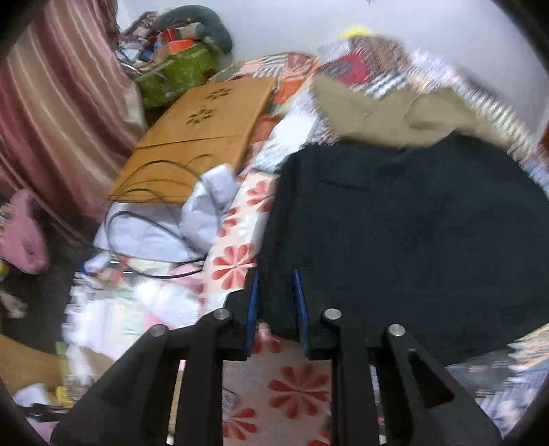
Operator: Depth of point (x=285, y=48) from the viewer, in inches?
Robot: 42.8 inches
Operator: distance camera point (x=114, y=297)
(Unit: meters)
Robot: 0.338 meters
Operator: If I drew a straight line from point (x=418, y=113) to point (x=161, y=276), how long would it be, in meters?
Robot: 0.474 meters
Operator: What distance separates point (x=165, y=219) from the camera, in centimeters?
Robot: 40.6 centimeters
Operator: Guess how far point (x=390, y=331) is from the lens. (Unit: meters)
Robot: 0.060 meters
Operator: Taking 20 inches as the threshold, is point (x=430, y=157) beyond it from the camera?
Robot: No
